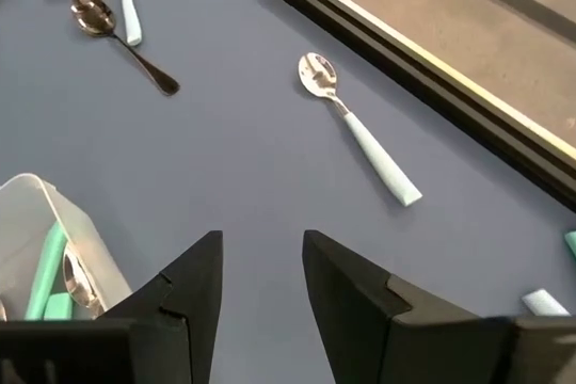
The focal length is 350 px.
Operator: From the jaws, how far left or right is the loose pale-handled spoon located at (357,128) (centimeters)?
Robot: Estimate: 8.7 centimeters to the right.
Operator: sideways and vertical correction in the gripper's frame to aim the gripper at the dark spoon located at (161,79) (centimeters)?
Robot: It's 8.7 centimeters to the left and 3.9 centimeters up in the gripper's frame.
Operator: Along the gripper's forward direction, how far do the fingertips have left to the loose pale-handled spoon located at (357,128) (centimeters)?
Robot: 18.8 centimeters or so.
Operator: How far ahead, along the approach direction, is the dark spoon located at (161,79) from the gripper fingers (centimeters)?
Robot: 26.5 centimeters ahead.
